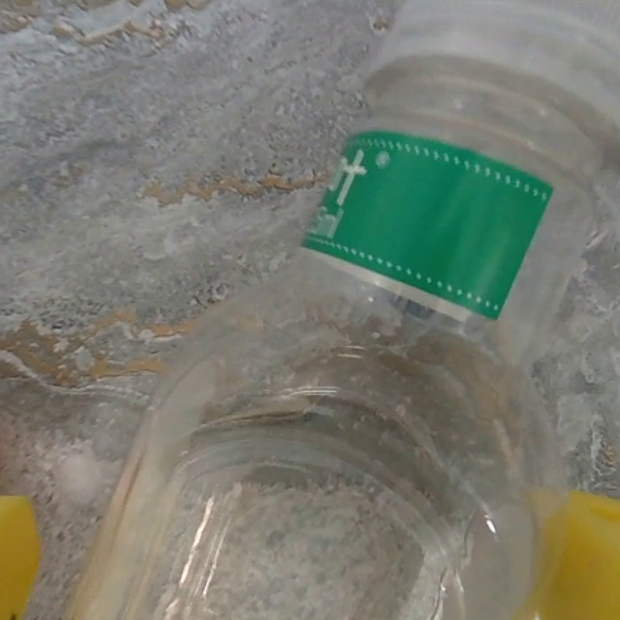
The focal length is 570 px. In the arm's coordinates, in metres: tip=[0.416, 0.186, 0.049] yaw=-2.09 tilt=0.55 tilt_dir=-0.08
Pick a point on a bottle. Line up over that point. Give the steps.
Bottle: pixel (342, 482)
Going straight down, the gripper lands at: (311, 474)
Gap right in the image ≈ 0.007 m
Gap up in the image ≈ -0.002 m
Image right, in the arm's axes = (cos(yaw), sin(yaw)) = (cos(-2.09), sin(-2.09)) = (-0.496, -0.868)
Image up, in the arm's axes = (-sin(yaw), cos(yaw)) = (0.868, -0.496)
Move = gap right × image right + gap up × image up = 0.007 × (-0.496, -0.868) + (-0.002) × (0.868, -0.496) = (-0.005, -0.005) m
Target = tip + move = (0.416, 0.186) + (-0.005, -0.005) = (0.411, 0.181) m
Distance to move = √((-0.005)² + (-0.005)²) = 0.007 m
Lined up before the move (within 0.02 m)? 0.007 < 0.02, so yes
